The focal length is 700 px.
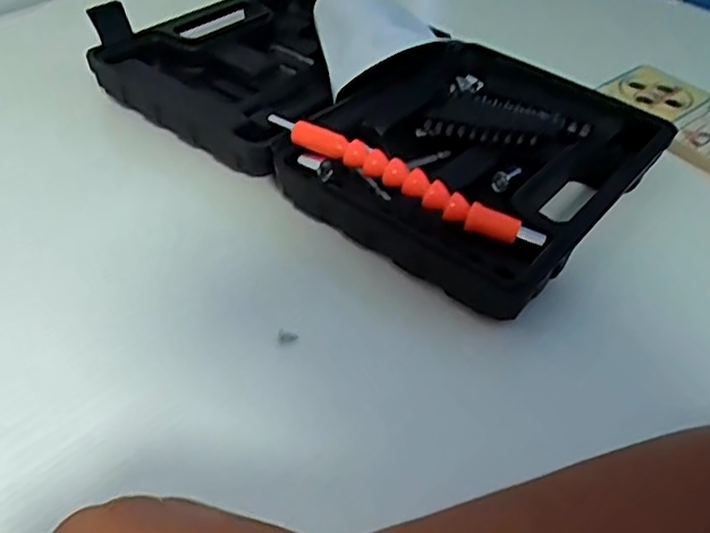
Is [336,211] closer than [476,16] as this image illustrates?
Yes

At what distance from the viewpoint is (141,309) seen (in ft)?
1.163

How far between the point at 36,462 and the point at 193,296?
0.110 meters

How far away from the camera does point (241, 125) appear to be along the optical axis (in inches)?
16.45

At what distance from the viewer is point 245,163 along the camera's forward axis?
16.34 inches

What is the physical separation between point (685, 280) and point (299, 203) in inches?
17.93

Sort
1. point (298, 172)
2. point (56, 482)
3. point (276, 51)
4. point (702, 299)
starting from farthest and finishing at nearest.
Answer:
point (702, 299) > point (276, 51) > point (298, 172) > point (56, 482)

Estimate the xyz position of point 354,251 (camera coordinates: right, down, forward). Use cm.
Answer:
(0.0, -0.8, 38.4)

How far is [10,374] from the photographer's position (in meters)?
0.317

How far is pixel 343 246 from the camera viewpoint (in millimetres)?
386

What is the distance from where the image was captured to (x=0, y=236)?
39.6 cm

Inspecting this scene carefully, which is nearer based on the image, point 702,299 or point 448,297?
point 448,297

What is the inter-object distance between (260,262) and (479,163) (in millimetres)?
151

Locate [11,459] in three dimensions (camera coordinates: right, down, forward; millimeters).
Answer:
(-143, 80, 289)

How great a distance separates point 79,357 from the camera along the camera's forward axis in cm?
33.0

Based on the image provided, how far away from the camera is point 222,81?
1.591ft

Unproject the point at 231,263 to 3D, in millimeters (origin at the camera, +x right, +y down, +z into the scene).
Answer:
(-66, -2, 375)

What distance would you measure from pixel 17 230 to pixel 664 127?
1.337 feet

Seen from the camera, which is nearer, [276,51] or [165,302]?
[165,302]

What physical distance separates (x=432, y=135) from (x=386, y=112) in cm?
3.3

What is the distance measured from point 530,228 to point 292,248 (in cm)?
12.8

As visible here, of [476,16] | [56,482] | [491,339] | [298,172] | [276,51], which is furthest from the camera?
[476,16]

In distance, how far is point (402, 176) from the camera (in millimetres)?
375
